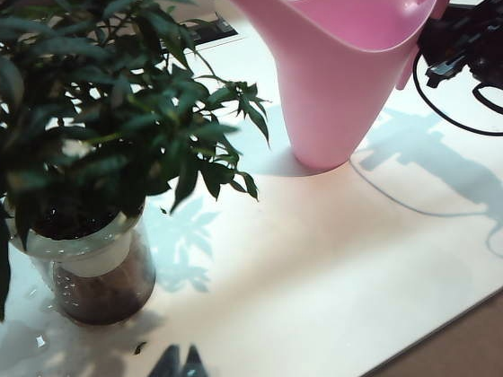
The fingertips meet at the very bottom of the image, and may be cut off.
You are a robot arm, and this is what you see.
how far do my fingers have to go to hit the watering can, each way
[centimetres]
Answer:
right 11.4, up 2.3, forward 33.0
